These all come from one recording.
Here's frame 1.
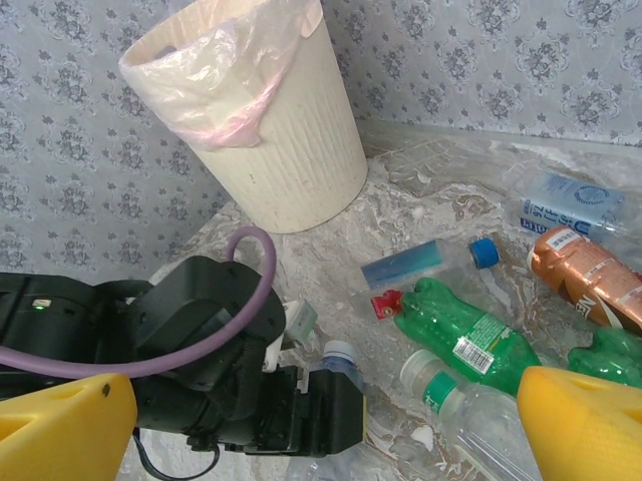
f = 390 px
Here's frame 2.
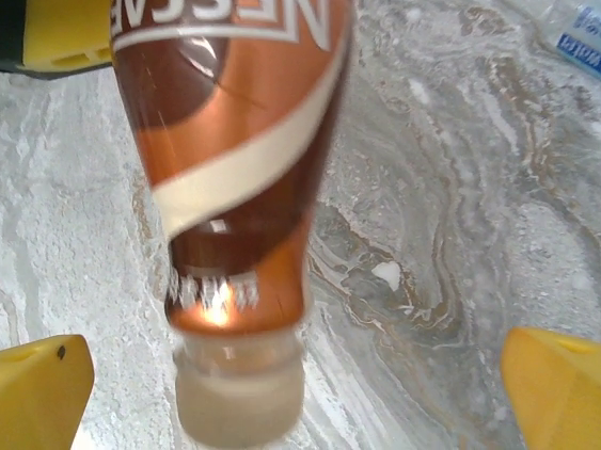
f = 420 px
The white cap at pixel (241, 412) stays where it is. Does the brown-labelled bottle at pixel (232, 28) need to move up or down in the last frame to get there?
Down
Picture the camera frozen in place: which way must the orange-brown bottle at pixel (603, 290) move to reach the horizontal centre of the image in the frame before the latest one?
Left
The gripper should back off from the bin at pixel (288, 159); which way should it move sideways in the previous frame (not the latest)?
Right
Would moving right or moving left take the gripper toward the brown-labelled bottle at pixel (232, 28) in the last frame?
Left
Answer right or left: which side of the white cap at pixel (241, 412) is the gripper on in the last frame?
Right
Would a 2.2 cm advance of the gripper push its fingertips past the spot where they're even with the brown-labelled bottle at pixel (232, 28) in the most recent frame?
Yes
